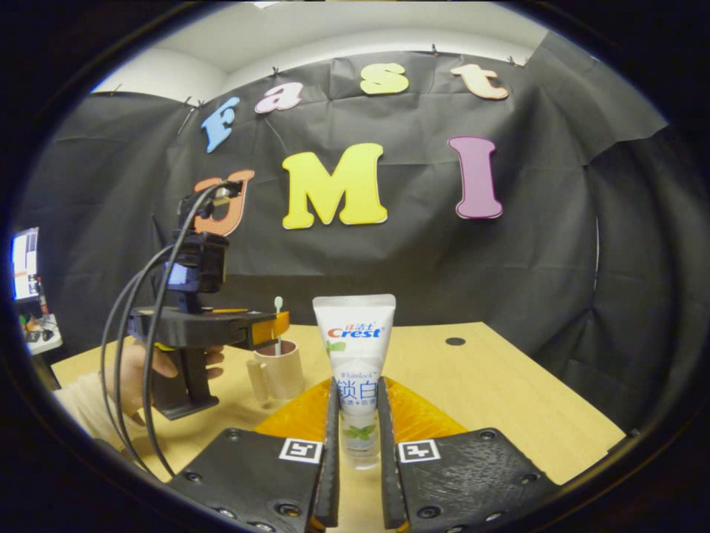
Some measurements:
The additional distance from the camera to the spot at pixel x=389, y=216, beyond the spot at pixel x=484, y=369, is 321 mm.
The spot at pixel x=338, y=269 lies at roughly 753 mm from the camera.
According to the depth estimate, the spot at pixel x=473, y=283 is 677 mm from the camera.
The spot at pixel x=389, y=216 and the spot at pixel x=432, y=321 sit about 406 mm from each other.
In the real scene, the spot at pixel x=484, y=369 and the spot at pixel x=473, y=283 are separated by 356 mm, point to point.
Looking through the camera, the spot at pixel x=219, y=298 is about 820 mm away.
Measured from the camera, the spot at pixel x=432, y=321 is 719 mm away.
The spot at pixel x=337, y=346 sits 126 mm from the camera.
